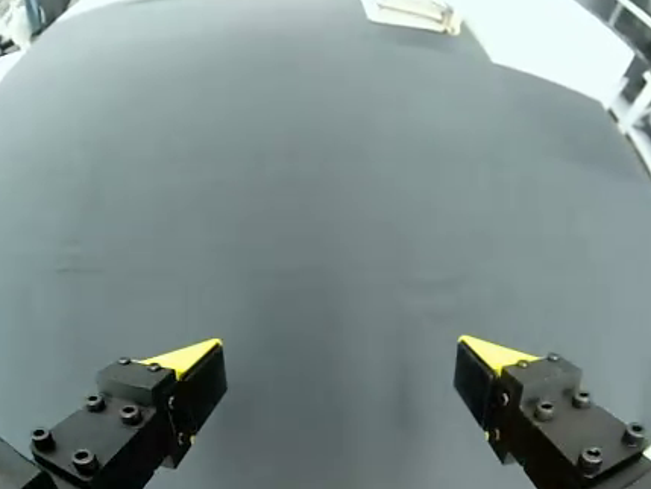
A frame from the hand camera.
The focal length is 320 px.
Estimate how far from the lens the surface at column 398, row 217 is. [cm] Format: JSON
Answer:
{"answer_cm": 25.5}
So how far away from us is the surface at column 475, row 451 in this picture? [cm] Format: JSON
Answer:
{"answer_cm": 17.4}
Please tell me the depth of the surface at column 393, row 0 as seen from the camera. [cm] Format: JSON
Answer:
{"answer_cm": 40.2}
